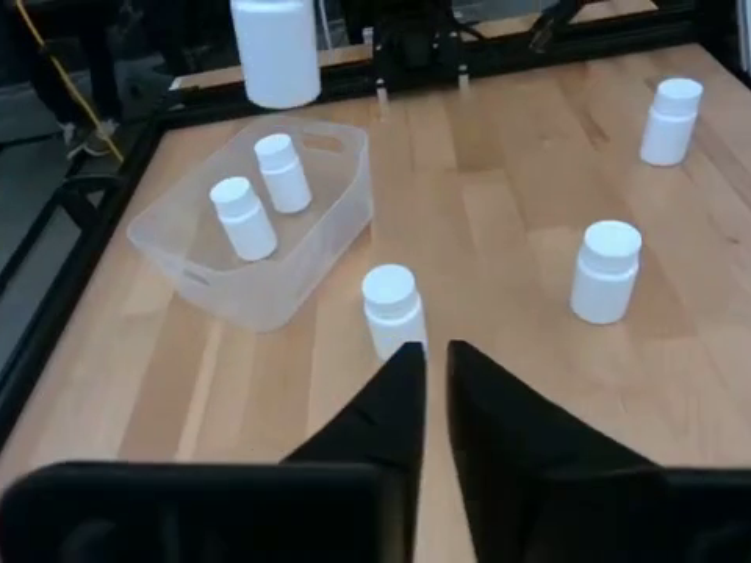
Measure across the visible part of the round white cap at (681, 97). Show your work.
True size ≈ 3.7 cm
Endpoints: (658, 91), (700, 103)
Size in pixels = √((700 - 658)² + (103 - 91)²) = 44 px
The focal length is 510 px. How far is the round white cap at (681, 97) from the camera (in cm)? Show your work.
Distance from the camera = focal length · true size / size in pixels = 510 · 3.7 / 44 = 42.9 cm
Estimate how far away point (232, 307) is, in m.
0.407
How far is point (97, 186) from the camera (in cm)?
58.5
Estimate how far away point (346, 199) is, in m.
0.439
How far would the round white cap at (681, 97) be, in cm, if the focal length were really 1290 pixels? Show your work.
Distance from the camera = focal length · true size / size in pixels = 1290 · 3.7 / 44 = 108.5 cm
